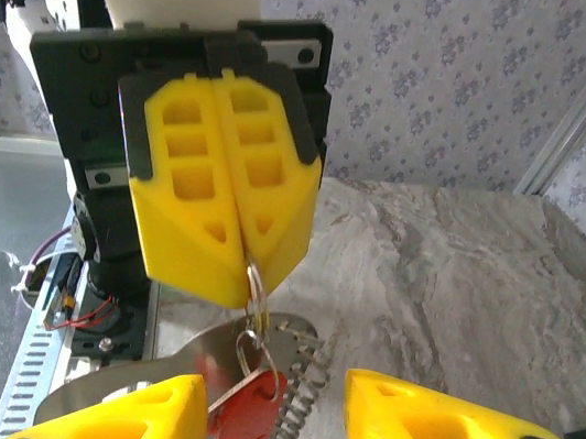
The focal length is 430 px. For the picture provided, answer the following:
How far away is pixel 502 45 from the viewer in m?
0.717

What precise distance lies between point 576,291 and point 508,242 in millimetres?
118

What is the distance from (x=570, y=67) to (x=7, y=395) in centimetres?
93.3

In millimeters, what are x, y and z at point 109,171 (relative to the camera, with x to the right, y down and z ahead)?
(-70, -19, 162)

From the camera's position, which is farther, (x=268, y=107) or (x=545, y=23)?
(x=545, y=23)

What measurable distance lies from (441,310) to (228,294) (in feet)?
1.704

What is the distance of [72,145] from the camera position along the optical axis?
147 mm

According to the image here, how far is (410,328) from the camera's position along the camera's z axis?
53.5cm

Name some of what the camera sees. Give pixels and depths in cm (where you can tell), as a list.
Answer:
- tiny key [246, 426]: 11.1 cm
- thin beaded chain [291, 434]
- small silvery metal oval keyring [257, 297]

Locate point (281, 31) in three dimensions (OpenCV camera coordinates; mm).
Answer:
(-4, -68, 156)

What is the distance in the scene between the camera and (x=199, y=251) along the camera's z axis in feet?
0.333

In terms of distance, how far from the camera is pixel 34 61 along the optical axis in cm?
12.5

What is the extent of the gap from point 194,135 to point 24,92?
673mm

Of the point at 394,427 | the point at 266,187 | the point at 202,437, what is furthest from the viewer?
the point at 266,187

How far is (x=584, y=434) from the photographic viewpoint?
425 millimetres

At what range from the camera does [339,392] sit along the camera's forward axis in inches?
17.63

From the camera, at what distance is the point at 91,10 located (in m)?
0.231
